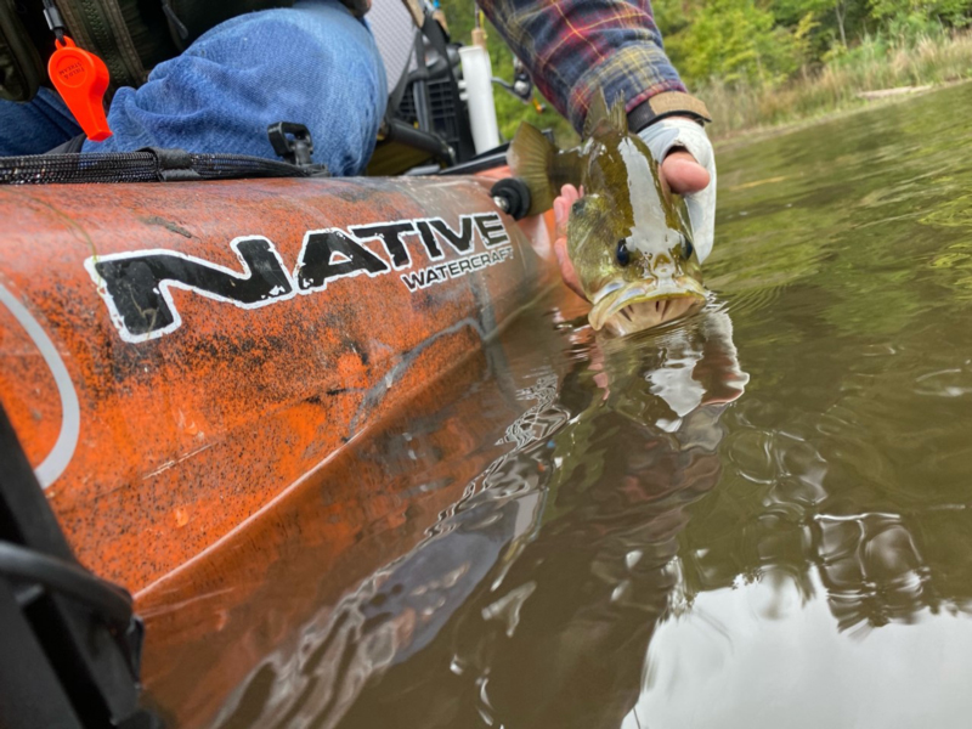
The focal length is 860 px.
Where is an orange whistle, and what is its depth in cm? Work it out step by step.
Location: (82, 86)
Opposite edges: (65, 37), (102, 139)
Apparent span = sqrt((102 - 65)^2 + (139 - 37)^2) = 109 px
Real span ≈ 6.0 cm
Depth = focal length * real span / apparent span = 860 * 6.0 / 109 = 47.3 cm
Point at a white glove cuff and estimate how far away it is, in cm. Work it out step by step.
Location: (704, 157)
Opposite edges: (671, 117), (711, 252)
Apparent span = sqrt((711 - 671)^2 + (252 - 117)^2) = 141 px
Real span ≈ 10.0 cm
Depth = focal length * real span / apparent span = 860 * 10.0 / 141 = 61.0 cm
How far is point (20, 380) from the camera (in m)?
0.29
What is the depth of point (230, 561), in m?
0.34
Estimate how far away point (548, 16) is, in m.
0.71
